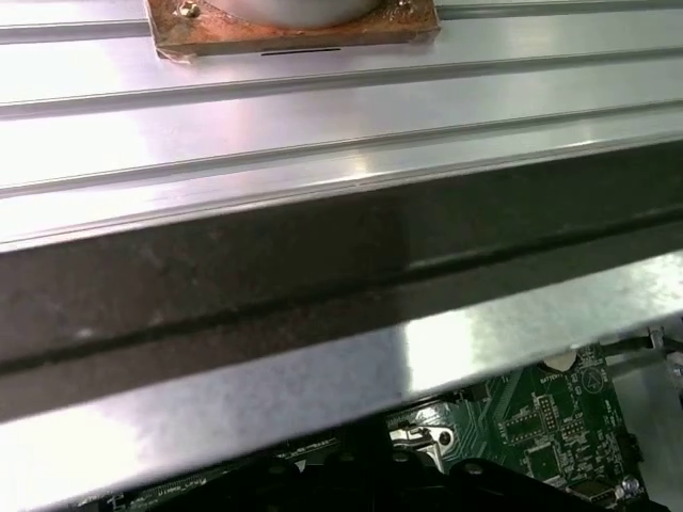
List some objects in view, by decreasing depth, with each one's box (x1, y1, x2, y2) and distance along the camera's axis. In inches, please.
copper mounting plate: [147, 0, 440, 59]; 8.2 in
green circuit board: [388, 346, 638, 486]; 7.9 in

